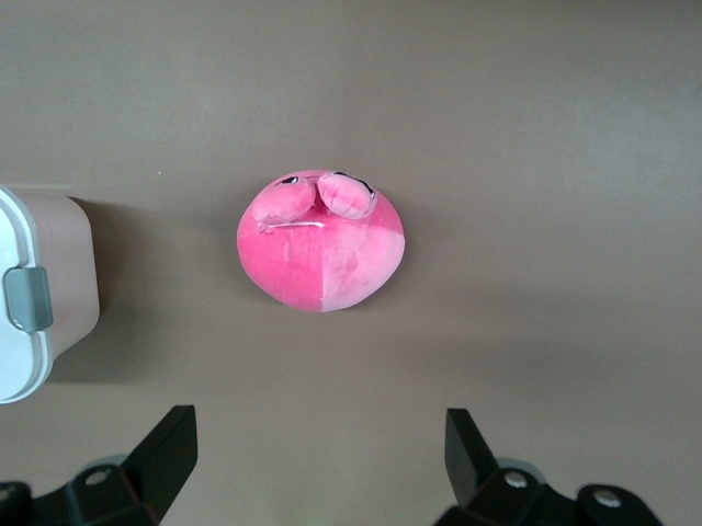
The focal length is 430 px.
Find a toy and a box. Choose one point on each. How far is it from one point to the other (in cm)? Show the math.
Toy: pixel (320, 252), depth: about 40.5 cm
Box: pixel (44, 297), depth: about 41.4 cm
Gap across the image: about 27.7 cm
Depth gap = 41.4 - 40.5 = 0.9 cm
Distance = sqrt(gap across the image^2 + depth gap^2) = sqrt(27.7^2 + 0.9^2) = 27.7 cm
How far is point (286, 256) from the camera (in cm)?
41.1
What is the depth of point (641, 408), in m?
0.593
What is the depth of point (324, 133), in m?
0.525
